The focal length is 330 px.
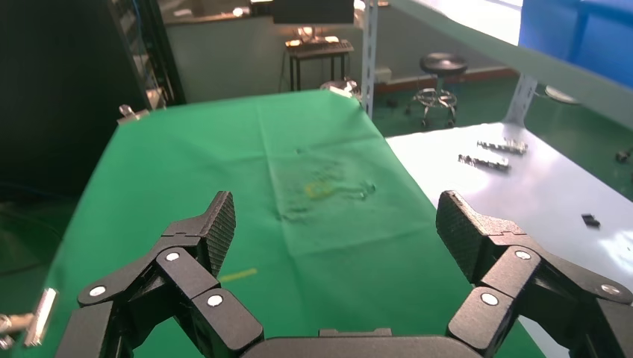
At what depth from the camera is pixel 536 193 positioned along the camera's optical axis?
28.46 inches

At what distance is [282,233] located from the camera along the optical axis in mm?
512

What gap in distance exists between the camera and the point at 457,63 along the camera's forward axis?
2395 millimetres

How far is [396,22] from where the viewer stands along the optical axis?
274.1 centimetres

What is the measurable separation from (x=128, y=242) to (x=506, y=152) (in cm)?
88.6

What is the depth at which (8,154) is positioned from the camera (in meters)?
1.722

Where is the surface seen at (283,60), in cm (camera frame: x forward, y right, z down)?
(262.0, -28.5, -98.9)

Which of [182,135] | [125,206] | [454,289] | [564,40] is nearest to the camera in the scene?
[564,40]

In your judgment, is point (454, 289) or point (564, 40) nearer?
point (564, 40)

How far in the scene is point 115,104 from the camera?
171.2 cm

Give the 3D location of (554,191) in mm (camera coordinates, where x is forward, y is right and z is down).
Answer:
(727, 532, 20)

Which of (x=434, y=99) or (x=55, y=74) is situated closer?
(x=55, y=74)

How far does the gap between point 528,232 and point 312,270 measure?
0.460m

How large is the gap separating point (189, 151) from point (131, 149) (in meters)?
0.140

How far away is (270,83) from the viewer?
2.709 m

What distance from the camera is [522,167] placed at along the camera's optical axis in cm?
80.0

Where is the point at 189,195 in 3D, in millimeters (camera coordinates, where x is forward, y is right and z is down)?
(594, -236, 24)

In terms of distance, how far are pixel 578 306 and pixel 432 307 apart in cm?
33.8

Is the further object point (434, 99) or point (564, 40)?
point (434, 99)

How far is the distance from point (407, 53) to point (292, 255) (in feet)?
9.469

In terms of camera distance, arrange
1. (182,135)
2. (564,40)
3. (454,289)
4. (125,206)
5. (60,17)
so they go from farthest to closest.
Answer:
(60,17), (182,135), (125,206), (454,289), (564,40)

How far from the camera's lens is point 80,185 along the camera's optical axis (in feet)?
6.331

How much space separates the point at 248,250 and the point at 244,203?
11.0cm
